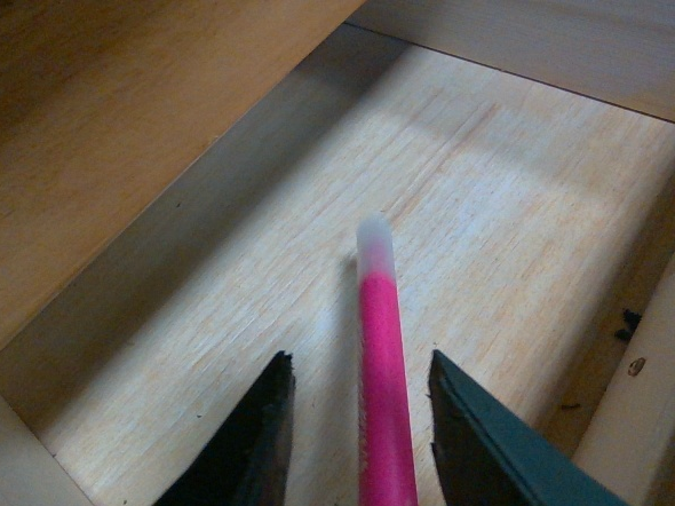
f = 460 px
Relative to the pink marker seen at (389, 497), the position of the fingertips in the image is higher.
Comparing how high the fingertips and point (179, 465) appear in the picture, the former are higher.
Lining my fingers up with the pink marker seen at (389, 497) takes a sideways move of 1.0 centimetres to the right.
